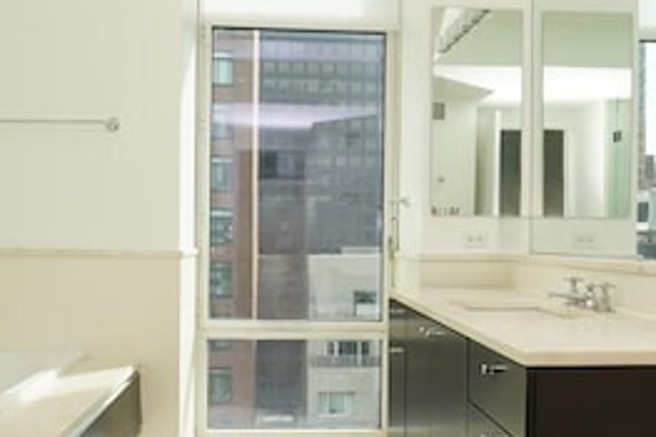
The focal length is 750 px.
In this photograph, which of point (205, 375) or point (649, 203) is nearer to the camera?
point (649, 203)

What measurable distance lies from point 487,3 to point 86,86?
171 cm

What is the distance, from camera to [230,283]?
12.4 ft

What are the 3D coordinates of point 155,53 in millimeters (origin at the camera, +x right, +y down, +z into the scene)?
(-711, -675, 3104)

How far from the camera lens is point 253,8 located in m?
3.68

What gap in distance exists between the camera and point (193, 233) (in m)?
3.58

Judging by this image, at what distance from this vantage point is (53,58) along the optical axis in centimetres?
309

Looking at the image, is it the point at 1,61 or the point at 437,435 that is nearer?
the point at 437,435

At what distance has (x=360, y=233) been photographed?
12.6 ft

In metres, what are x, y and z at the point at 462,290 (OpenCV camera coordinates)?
(0.55, 0.30, 3.11)

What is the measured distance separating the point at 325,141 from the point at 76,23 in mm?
1319

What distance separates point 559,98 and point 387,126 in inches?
45.2

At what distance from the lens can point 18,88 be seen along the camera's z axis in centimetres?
309

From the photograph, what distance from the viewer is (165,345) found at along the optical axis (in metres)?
3.11

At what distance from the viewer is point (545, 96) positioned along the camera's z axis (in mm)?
2975

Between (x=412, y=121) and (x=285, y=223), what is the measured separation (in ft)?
2.72

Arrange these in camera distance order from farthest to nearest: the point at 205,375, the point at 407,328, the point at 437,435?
the point at 205,375, the point at 407,328, the point at 437,435

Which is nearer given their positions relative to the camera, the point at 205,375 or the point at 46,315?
the point at 46,315

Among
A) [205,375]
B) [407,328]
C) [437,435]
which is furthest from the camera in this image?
[205,375]

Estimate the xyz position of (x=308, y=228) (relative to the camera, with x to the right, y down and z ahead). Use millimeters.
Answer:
(-104, 54, 3809)

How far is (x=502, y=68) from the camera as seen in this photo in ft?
10.4

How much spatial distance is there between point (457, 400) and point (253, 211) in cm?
202

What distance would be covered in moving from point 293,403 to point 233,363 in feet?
1.19
